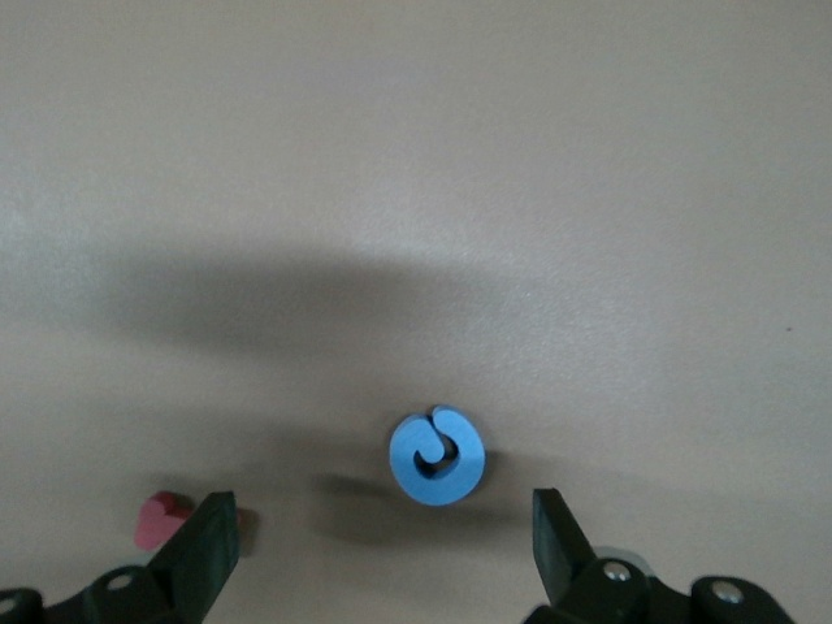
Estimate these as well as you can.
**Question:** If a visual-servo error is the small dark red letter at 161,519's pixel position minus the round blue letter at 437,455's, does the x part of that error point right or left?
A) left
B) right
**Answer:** A)

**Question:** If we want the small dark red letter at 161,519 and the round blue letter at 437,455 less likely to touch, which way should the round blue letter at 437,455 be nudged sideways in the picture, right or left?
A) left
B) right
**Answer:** B)

